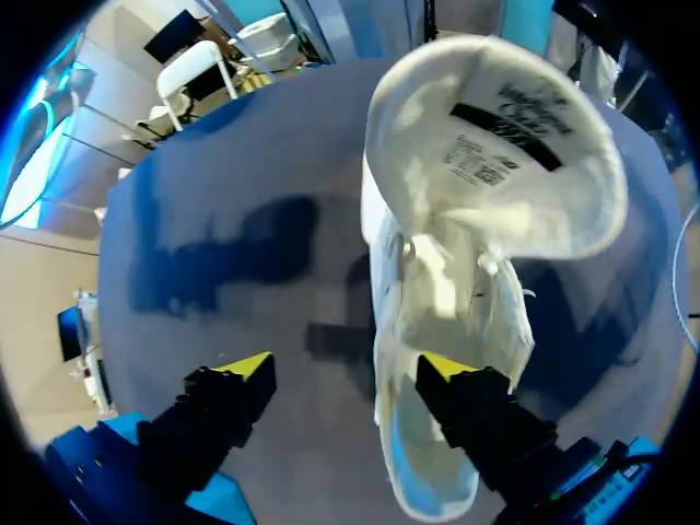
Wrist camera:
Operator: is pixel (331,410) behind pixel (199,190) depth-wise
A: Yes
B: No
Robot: B
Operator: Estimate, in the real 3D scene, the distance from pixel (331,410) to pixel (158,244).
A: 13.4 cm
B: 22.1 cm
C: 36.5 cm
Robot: C
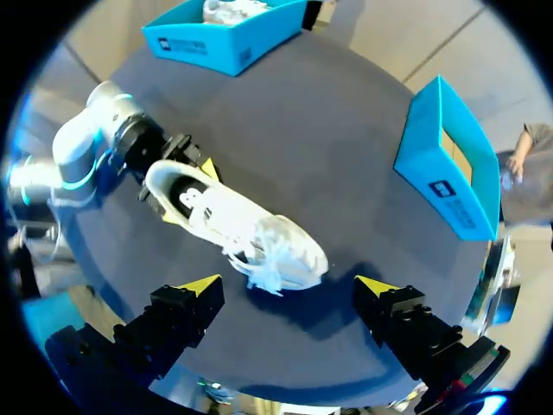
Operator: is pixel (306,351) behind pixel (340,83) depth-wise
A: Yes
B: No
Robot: B
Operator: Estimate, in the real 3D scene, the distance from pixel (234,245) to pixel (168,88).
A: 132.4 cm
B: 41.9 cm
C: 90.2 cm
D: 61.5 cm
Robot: B
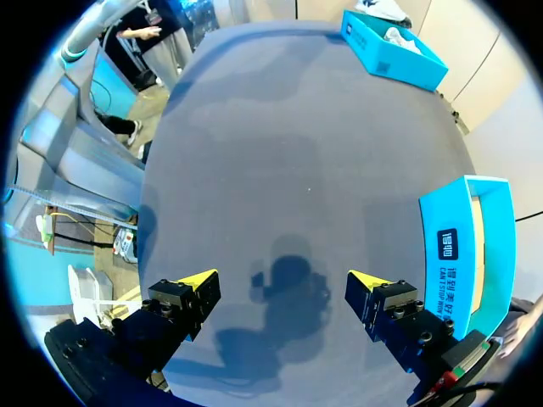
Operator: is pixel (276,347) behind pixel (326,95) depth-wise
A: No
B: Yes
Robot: A
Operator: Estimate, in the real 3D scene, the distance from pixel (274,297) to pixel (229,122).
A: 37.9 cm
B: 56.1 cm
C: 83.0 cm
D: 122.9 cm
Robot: A
